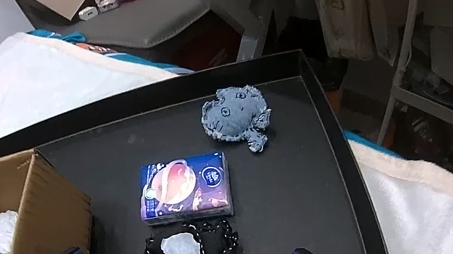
Along the camera's viewing axis, the tray at (297, 190) is two hundred thirty-one millimetres out.
For the grey denim plush at (235, 118), the width is sixty millimetres.
Measured from the camera, the closer of the blue tissue pack at (186, 186) and the box at (50, 199) is the box.
